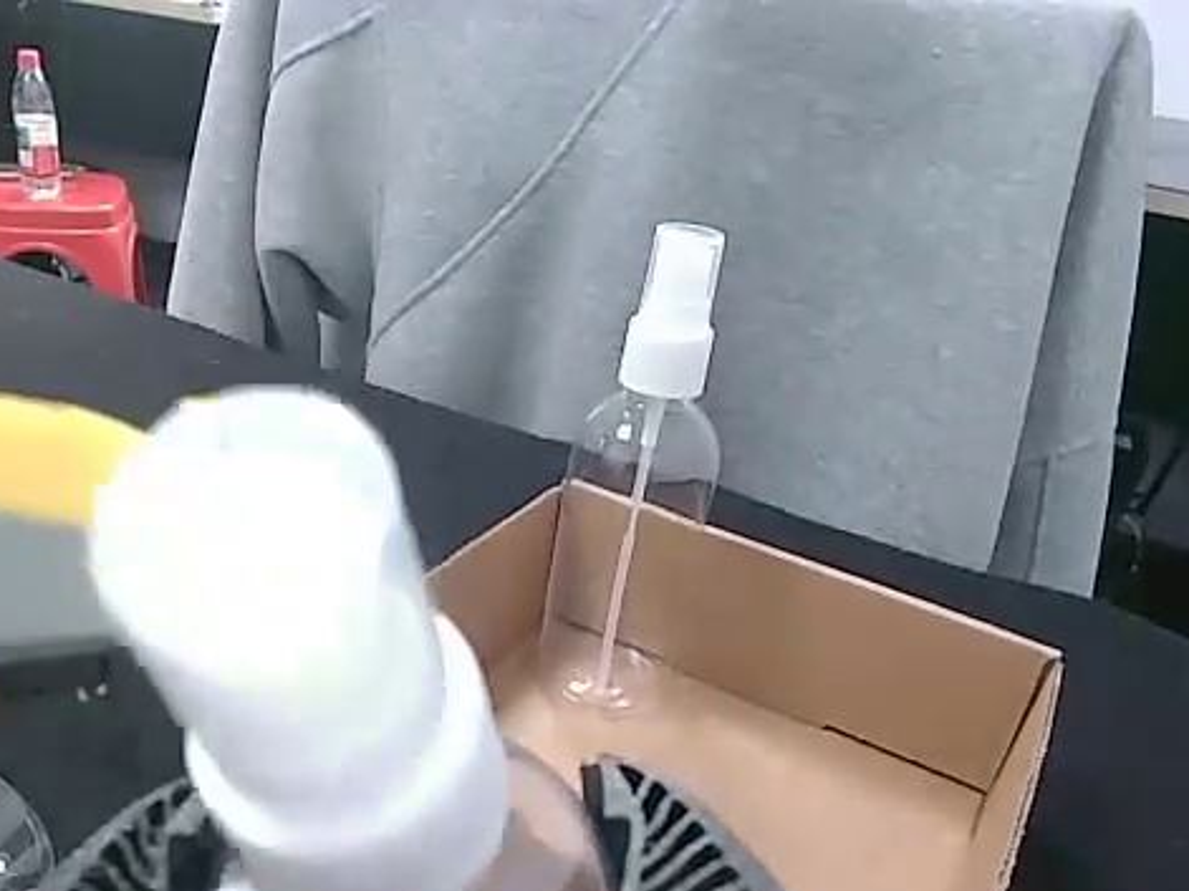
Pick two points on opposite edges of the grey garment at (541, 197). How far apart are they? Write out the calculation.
True size: about 48.9 cm
Edge pixels: (199, 135), (1133, 305)
Size in the image = sqrt((1133 - 199)^2 + (305 - 135)^2) = 949 px
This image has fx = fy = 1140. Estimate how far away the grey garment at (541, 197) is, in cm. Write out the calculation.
Depth = focal length * true size / size in the image = 1140 * 48.9 / 949 = 58.7 cm
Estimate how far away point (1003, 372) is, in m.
0.56
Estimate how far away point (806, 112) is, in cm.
54.0
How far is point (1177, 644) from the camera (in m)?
0.40
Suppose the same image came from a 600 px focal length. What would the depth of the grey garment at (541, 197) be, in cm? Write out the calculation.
Depth = focal length * true size / size in the image = 600 * 48.9 / 949 = 30.9 cm
